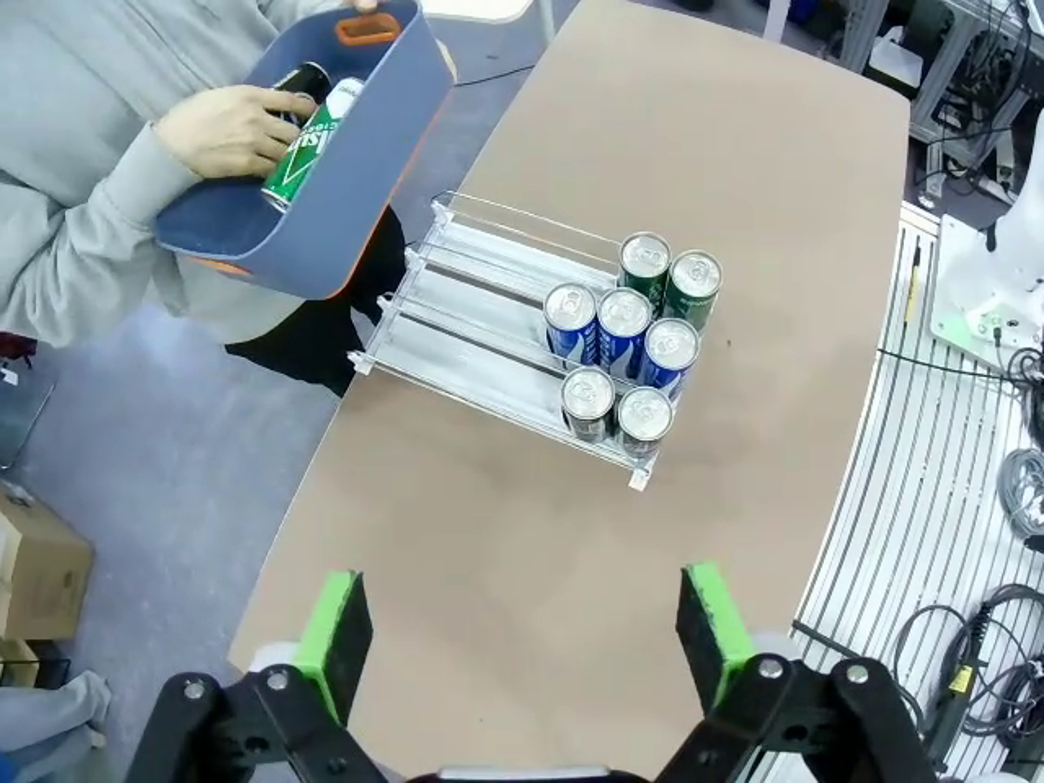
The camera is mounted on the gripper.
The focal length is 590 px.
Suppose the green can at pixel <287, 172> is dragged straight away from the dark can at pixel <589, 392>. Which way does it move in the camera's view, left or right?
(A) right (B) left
B
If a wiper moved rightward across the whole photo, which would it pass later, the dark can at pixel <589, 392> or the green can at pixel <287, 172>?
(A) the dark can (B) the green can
A
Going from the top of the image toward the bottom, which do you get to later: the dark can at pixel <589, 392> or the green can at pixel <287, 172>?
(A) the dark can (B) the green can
A
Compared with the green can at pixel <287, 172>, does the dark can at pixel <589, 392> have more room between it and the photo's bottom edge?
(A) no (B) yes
A
